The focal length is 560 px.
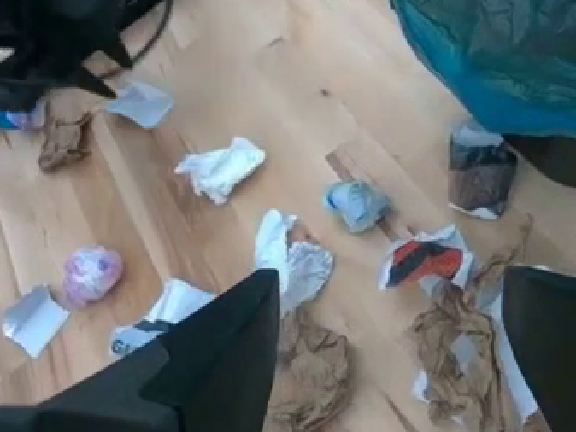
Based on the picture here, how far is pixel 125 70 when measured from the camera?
2.067ft

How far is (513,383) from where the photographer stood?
0.339m

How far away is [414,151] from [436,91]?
6.1cm

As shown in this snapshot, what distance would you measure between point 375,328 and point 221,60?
0.335 meters

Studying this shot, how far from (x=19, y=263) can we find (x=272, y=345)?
21.46 inches

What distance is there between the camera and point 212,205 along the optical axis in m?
0.510

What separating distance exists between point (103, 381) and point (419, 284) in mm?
359

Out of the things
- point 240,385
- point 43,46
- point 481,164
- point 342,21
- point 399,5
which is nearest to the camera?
point 240,385

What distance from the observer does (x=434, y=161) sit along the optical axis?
17.29 inches

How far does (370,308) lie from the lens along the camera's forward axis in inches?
16.20

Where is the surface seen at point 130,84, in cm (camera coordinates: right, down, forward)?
(-17.0, -14.4, 61.6)

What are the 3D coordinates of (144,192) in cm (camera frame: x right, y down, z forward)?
(-13.8, -2.4, 55.1)

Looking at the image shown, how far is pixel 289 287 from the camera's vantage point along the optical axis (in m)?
0.411

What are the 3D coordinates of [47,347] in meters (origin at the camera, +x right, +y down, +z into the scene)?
(-0.214, 0.117, 0.519)

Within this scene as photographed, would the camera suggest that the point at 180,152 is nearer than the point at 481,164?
No

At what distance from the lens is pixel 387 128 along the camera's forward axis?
470 mm

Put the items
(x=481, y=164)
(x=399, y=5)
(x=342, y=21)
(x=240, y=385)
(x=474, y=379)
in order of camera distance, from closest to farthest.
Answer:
(x=240, y=385) < (x=399, y=5) < (x=474, y=379) < (x=481, y=164) < (x=342, y=21)

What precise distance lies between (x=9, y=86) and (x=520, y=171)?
411mm

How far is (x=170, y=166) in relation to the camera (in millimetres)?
552

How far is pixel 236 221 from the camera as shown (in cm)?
49.3

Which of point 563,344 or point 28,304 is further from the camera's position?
point 28,304

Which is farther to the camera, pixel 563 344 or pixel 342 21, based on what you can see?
pixel 342 21

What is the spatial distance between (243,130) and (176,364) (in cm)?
47.7
